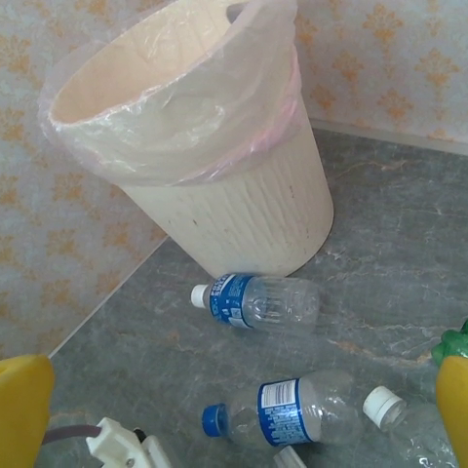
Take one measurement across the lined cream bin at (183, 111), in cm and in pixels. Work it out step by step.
Real size ≈ 23.5 cm
Opposite edges: (83, 164), (308, 123)
Size in the image = √((308 − 83)² + (164 − 123)²) = 229 px
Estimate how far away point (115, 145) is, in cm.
32.5
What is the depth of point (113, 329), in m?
0.583
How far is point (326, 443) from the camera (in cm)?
34.7
